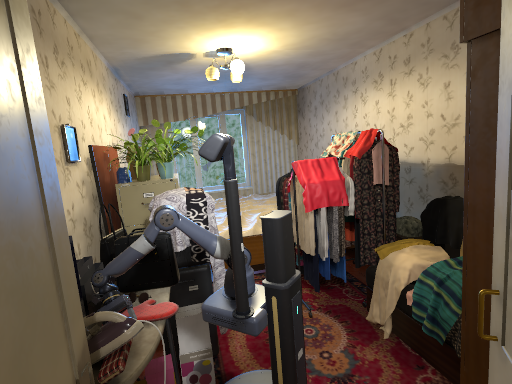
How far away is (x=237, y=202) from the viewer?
45.40 inches

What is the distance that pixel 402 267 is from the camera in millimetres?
2252

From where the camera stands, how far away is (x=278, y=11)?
7.507 feet

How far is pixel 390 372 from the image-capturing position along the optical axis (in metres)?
1.995

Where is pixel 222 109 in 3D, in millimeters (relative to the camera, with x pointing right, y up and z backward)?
(-587, 1445, -5375)

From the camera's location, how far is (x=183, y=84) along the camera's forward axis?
14.778 feet

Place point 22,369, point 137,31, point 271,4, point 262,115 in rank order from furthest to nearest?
point 262,115 > point 137,31 > point 271,4 > point 22,369

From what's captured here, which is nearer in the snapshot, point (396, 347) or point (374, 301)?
point (396, 347)

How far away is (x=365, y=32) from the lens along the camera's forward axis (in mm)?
2904

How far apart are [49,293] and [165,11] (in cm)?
211.1

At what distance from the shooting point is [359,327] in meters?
2.494

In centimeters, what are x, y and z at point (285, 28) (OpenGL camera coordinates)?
(25.4, 140.6, -263.8)

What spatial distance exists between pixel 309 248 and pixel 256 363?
992 mm

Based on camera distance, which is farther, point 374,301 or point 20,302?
point 374,301

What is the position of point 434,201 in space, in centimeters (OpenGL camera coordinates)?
(151.9, -8.1, -261.1)

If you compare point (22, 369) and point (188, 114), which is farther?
point (188, 114)

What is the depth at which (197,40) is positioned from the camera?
275.3 centimetres

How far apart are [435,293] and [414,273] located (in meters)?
0.319

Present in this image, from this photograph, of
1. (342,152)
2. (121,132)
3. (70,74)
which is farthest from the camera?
(121,132)

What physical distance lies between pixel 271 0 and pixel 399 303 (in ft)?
7.641

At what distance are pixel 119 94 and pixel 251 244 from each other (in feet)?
7.984

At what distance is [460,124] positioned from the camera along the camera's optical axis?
2487 mm

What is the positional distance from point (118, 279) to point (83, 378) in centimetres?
80.1
